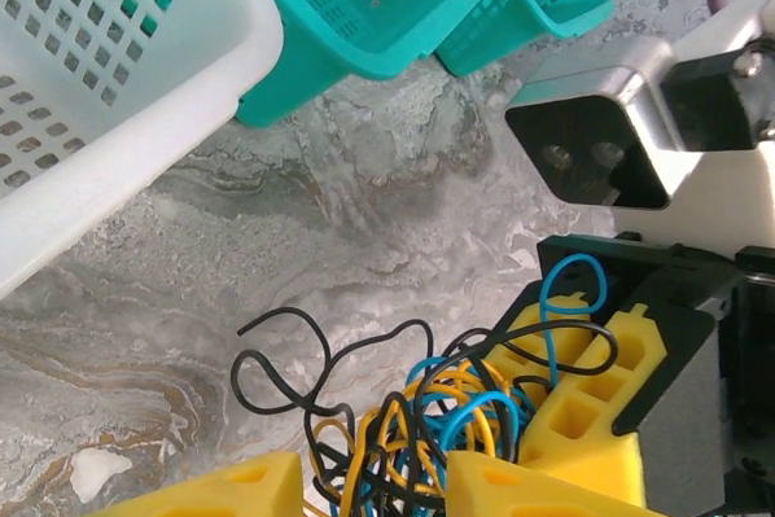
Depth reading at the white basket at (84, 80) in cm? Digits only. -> 23.4
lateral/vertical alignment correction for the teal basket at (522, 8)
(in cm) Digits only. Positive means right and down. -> +12.0, -10.0
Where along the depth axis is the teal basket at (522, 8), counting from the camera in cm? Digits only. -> 40.6
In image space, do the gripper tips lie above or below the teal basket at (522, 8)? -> below
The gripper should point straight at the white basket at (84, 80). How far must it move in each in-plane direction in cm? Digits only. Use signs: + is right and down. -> -13.4, -5.8
